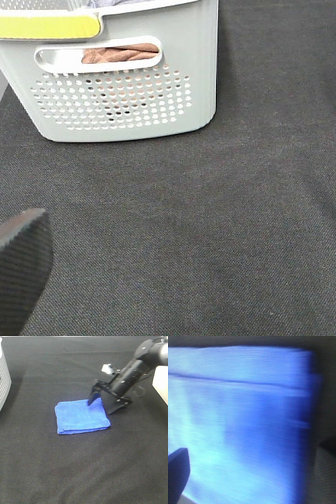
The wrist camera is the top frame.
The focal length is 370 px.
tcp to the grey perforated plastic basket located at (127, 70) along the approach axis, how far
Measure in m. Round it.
About 0.25 m, forward only.

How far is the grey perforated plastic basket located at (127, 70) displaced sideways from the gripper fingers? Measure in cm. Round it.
Close to 7 cm to the left.

